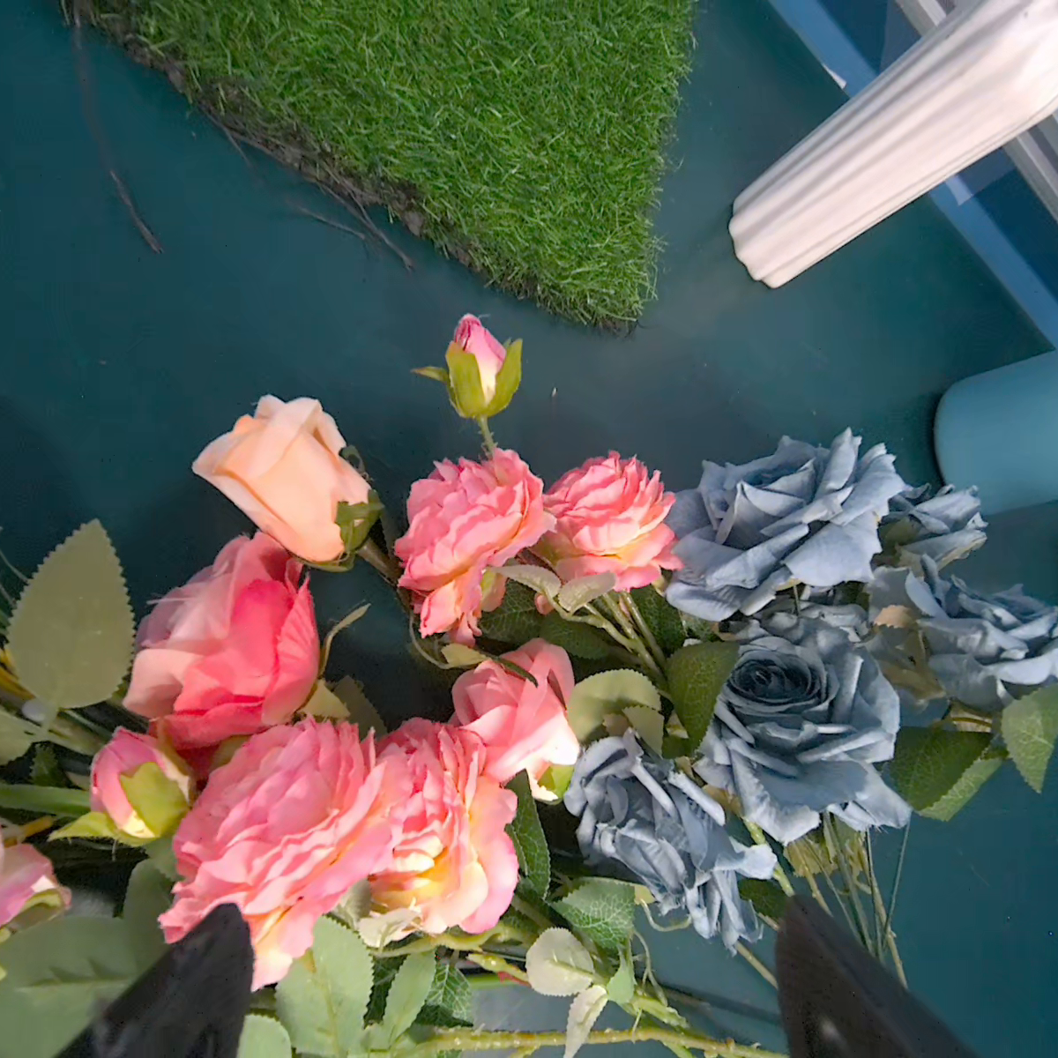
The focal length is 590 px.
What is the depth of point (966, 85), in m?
0.246
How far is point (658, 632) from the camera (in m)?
0.253
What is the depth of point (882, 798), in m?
0.213
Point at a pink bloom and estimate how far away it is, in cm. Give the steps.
Location: (479, 516)
Opposite edges: (418, 600), (516, 455)
Span in pixels = √((516 − 418)² + (600 − 455)²) = 175 px
Actual span ≈ 6.0 cm
Distance from the camera = focal length × actual span / span in pixels = 590 × 6.0 / 175 = 20.2 cm
